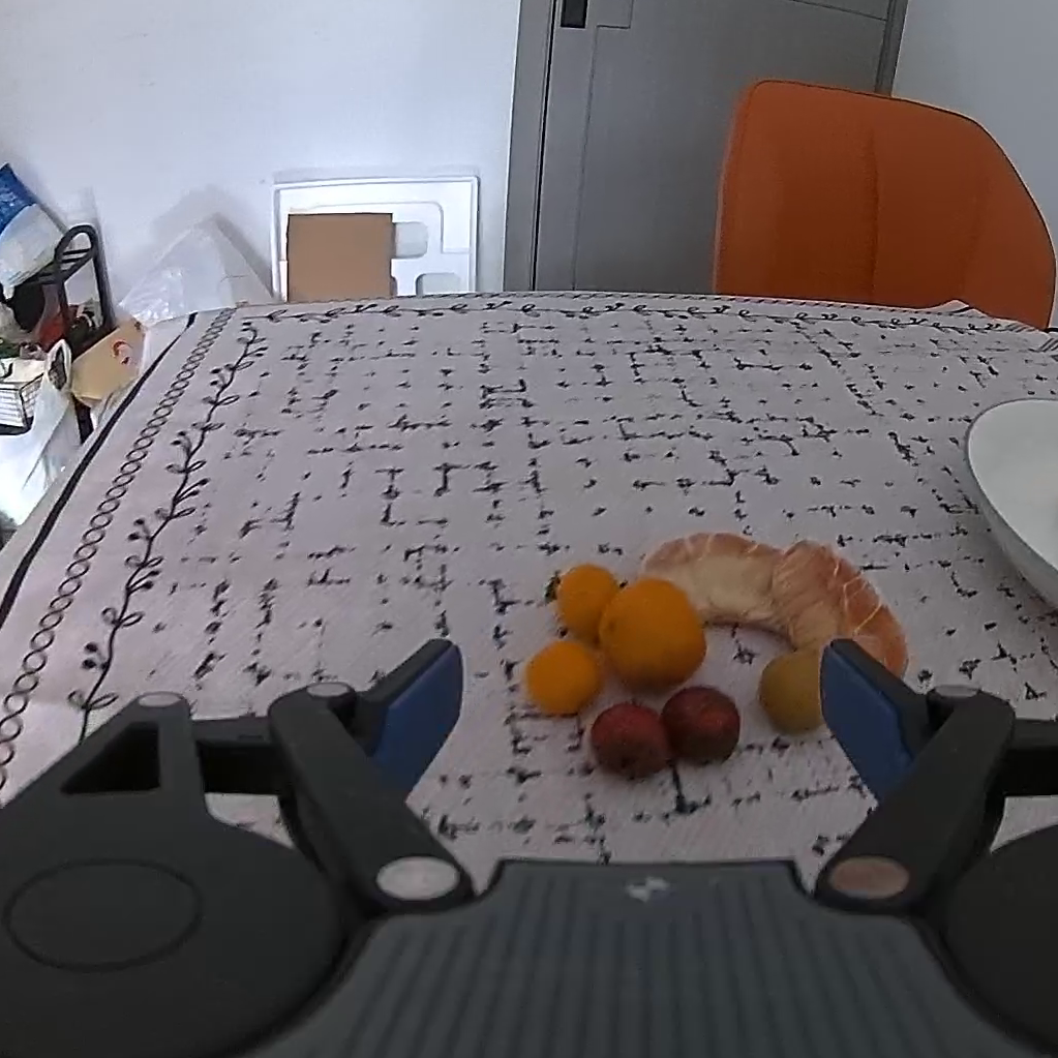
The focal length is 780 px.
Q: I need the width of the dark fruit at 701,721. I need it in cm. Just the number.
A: 2.3
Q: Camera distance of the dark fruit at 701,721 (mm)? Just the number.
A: 217
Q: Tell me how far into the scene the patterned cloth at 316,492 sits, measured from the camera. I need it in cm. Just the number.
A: 30.6
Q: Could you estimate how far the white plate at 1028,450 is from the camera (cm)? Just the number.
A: 36.7
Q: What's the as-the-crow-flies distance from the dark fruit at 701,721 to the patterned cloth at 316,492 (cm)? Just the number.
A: 19.0
